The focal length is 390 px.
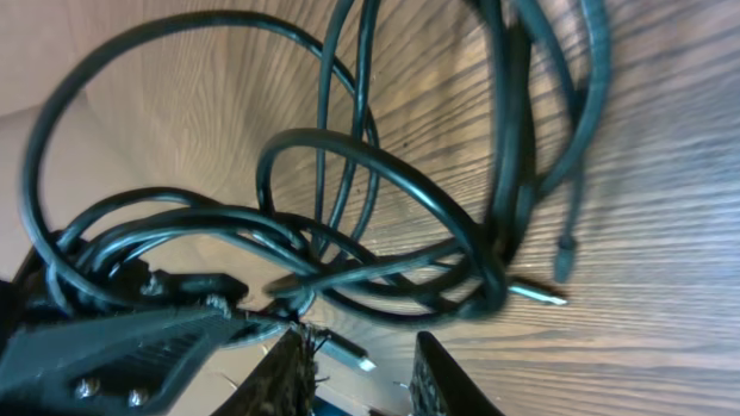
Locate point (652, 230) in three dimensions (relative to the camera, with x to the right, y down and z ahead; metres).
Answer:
(0.113, 0.009, 0.154)

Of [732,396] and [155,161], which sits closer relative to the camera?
[732,396]

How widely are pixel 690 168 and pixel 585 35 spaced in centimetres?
5.9

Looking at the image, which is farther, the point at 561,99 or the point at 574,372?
the point at 574,372

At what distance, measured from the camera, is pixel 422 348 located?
0.278 feet

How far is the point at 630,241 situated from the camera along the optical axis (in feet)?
0.534

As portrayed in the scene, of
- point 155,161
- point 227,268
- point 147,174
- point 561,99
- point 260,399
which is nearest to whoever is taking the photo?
point 260,399

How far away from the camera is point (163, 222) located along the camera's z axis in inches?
4.88

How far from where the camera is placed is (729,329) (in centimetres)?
15.5

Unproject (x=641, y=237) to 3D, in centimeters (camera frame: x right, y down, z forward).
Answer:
(11.2, 1.2, 15.9)

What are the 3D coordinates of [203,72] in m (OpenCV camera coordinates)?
(-0.155, -0.127, 0.357)

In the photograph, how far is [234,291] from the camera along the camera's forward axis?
0.467 feet

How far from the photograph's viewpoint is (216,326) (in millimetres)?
143

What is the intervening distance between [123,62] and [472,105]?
0.519 meters

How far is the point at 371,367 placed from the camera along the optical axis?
0.476 meters

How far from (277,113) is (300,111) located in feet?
0.114

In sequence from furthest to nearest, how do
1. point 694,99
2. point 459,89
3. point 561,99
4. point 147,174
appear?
point 147,174 → point 459,89 → point 561,99 → point 694,99

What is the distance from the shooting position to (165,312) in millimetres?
135

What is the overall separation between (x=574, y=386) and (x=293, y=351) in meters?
0.229

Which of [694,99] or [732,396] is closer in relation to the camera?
[694,99]

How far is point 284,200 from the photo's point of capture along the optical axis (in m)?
0.386

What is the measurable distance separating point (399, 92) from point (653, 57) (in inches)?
4.43

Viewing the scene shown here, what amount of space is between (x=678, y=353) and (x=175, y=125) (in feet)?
1.763
